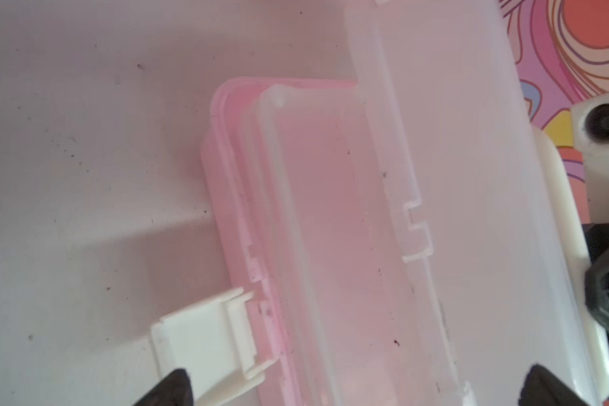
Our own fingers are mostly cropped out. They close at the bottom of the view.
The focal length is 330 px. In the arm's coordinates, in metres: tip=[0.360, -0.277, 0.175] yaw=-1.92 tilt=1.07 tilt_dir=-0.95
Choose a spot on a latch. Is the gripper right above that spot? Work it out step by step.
Latch: at (206, 345)
Spot straight below the gripper: (207, 367)
Gap right in the image ≈ -0.002 m
Gap up in the image ≈ 0.009 m
Image right, in the arm's axes = (cos(yaw), sin(yaw)) = (cos(-1.92), sin(-1.92)) = (-0.342, -0.940)
Image up, in the arm's axes = (-sin(yaw), cos(yaw)) = (0.940, -0.342)
Move = gap right × image right + gap up × image up = -0.002 × (-0.342, -0.940) + 0.009 × (0.940, -0.342) = (0.009, -0.001) m
Target = tip + move = (0.360, -0.277) + (0.009, -0.001) = (0.369, -0.278) m
Distance to move = √(0.009² + (-0.001)²) = 0.009 m
Lined up (within 0.02 m)? 0.009 < 0.02, so yes
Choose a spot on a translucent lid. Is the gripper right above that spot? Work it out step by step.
Translucent lid: at (468, 166)
Spot straight below the gripper: (207, 367)
Gap right in the image ≈ 0.044 m
Gap up in the image ≈ 0.072 m
Image right, in the arm's axes = (cos(yaw), sin(yaw)) = (cos(-1.92), sin(-1.92)) = (-0.342, -0.940)
Image up, in the arm's axes = (-sin(yaw), cos(yaw)) = (0.940, -0.342)
Move = gap right × image right + gap up × image up = 0.044 × (-0.342, -0.940) + 0.072 × (0.940, -0.342) = (0.053, -0.066) m
Target = tip + move = (0.360, -0.277) + (0.053, -0.066) = (0.413, -0.343) m
Distance to move = √(0.053² + (-0.066)²) = 0.085 m
Lined up (within 0.02 m)? 0.085 ≥ 0.02, so no
